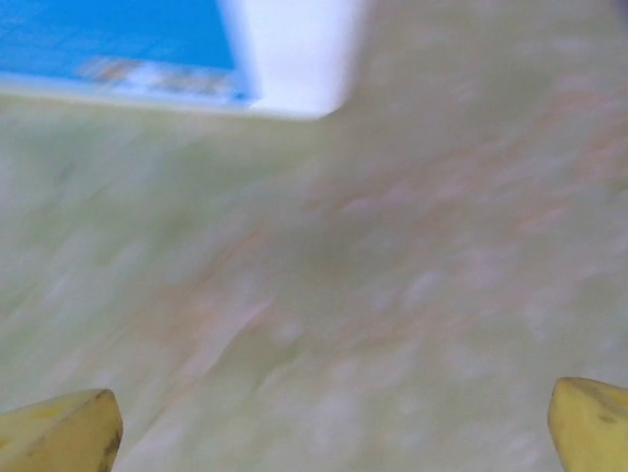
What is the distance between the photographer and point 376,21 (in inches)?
10.73

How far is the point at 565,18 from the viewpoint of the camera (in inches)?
10.80

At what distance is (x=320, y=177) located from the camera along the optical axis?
0.241 m

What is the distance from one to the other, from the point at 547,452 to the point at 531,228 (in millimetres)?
113

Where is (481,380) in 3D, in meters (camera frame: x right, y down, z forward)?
(0.083, 0.072, 0.209)

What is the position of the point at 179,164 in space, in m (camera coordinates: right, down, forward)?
(-0.076, -0.040, 0.243)

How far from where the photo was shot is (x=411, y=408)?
0.205 meters

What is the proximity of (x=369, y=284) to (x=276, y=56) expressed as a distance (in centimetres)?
11.9

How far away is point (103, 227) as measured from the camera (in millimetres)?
233

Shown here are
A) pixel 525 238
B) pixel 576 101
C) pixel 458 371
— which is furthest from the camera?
pixel 576 101

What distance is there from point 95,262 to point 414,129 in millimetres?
190

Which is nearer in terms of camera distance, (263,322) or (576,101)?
(263,322)

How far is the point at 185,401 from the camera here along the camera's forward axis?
20.7cm

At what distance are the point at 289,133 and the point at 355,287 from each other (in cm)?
9.7

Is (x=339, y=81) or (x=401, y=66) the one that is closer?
(x=339, y=81)

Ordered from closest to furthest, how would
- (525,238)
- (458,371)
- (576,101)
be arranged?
(458,371)
(525,238)
(576,101)

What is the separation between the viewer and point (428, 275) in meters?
0.225

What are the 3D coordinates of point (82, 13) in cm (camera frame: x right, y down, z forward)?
(-9.6, -9.2, 17.9)

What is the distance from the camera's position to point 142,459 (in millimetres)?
199

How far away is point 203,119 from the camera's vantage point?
0.251 meters

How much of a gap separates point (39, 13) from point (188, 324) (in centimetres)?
15.2

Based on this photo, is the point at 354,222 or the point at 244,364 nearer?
the point at 244,364

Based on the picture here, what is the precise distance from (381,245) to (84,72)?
0.587 ft
